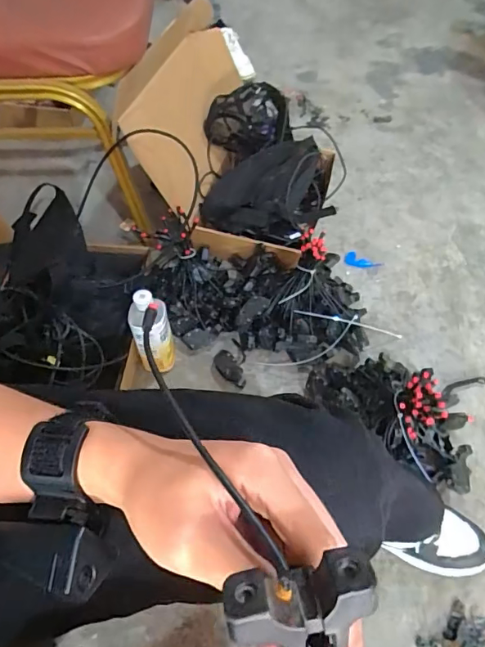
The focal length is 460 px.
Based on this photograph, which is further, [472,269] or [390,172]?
[390,172]

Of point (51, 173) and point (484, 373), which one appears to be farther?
point (51, 173)

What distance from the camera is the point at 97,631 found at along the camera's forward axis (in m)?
0.691

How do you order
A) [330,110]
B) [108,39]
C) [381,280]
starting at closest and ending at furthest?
[108,39] < [381,280] < [330,110]

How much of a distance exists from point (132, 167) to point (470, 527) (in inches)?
32.14

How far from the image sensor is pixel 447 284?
1023 mm

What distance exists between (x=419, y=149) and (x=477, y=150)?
16.1 cm

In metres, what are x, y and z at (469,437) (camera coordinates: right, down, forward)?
(0.399, 0.198, 0.820)

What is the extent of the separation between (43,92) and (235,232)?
0.447m

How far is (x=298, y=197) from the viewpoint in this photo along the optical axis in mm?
1078

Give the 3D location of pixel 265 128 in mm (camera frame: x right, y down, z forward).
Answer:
(56, -477, 1094)

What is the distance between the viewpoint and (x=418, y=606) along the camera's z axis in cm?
69.9

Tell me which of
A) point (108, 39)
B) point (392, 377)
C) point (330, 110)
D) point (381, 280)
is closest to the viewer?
point (108, 39)

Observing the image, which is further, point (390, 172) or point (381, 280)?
point (390, 172)

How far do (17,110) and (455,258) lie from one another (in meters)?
1.169

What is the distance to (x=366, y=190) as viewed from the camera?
3.885ft

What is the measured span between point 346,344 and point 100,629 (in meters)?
0.605

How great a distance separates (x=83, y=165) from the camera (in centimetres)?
121.8

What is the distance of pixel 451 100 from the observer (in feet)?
4.674

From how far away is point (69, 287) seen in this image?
0.707 meters

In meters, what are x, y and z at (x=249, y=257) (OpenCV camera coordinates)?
(0.016, -0.146, 0.996)

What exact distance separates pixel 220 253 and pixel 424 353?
0.475m

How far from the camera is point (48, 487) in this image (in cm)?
25.9
